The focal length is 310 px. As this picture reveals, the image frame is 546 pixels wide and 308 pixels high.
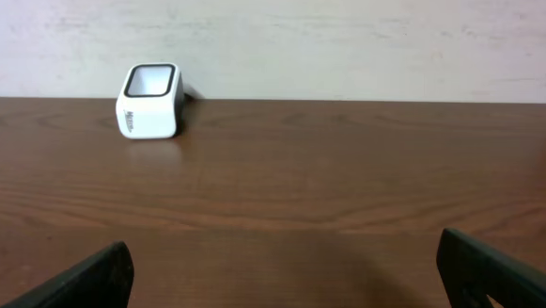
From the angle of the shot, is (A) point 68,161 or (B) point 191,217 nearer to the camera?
(B) point 191,217

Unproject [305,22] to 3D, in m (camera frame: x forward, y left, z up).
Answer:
(0.523, -0.057, 0.227)

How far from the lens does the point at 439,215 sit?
0.337 m

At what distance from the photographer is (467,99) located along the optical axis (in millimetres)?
585

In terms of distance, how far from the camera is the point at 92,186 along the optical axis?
1.267 ft

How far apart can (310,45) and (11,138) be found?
516 millimetres

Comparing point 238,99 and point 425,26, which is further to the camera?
point 238,99

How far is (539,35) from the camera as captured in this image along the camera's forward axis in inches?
20.27

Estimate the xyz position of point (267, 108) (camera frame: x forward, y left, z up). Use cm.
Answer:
(57.0, 1.0, 8.4)

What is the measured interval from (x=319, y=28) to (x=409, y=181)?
303 mm

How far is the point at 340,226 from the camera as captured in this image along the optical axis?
12.77 inches

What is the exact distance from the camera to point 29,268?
285mm

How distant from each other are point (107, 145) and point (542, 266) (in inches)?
21.70

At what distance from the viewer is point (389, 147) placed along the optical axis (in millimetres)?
455

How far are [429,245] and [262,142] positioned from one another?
26.3cm

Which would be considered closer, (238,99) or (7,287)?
(7,287)

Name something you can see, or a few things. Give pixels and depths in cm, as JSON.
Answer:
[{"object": "pale wall", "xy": [354, 30], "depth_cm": 52.6}]

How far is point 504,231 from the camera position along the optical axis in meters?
0.317
